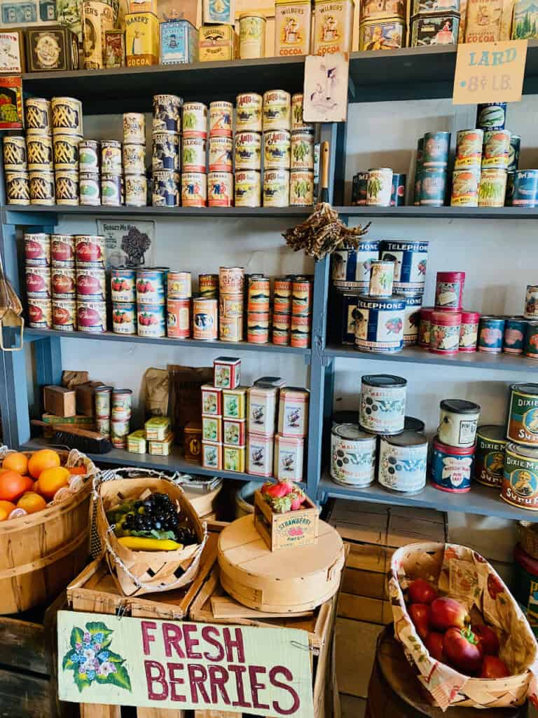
The estimated length of the round wooden cheese box is 1 ft.
The blue and white can at (380, 324) sits 8 ft from the camera.
Along the camera's viewing axis, the round wooden cheese box is 6 ft out.
Looking through the camera, the vintage tin can at (490, 455) is about 8 ft away.
